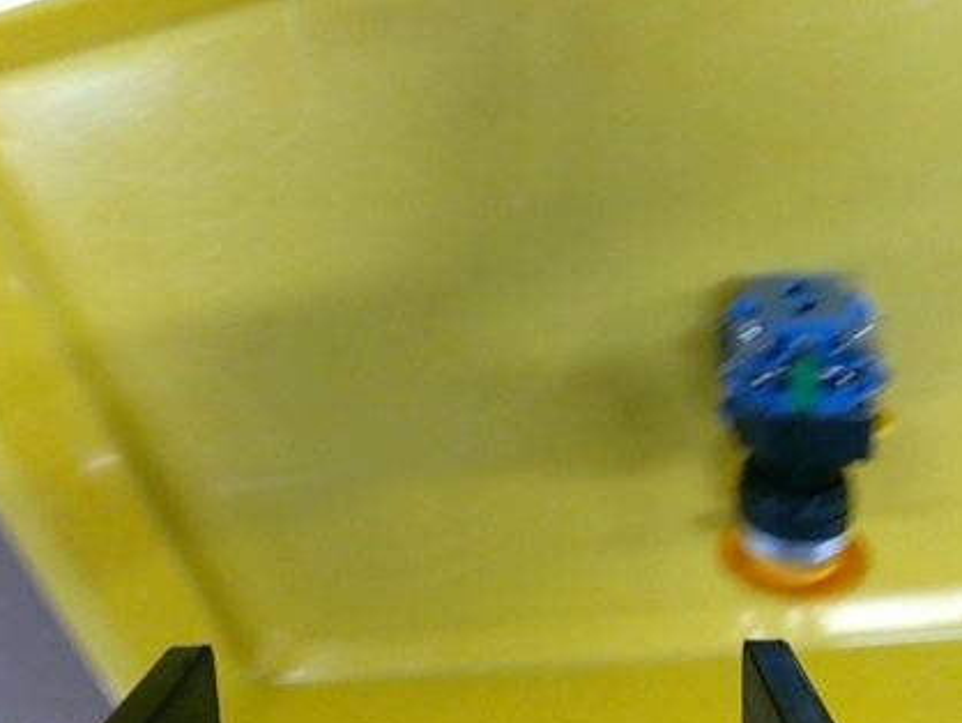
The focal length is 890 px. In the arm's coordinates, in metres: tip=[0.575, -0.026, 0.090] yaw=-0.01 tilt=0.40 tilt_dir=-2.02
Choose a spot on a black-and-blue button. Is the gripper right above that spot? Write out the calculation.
Black-and-blue button: pixel (802, 434)
Where the gripper would land: (554, 400)
Gap right in the image ~ 0.061 m
Gap up in the image ~ 0.014 m, ignoring height (the point only appears below the landing spot because of the viewpoint)
Image right, in the arm's axes = (cos(yaw), sin(yaw)) = (cos(-0.01), sin(-0.01)) = (1.000, -0.010)
Image up, in the arm's axes = (-sin(yaw), cos(yaw)) = (0.010, 1.000)
Move = gap right * image right + gap up * image up = 0.061 * (1.000, -0.010) + 0.014 * (0.010, 1.000) = (0.061, 0.013) m
Target = tip + move = (0.575, -0.026) + (0.061, 0.013) = (0.636, -0.013) m
Distance to move = sqrt(0.061**2 + 0.013**2) = 0.062 m
Lined up (within 0.02 m)? 0.062 >= 0.02, so no
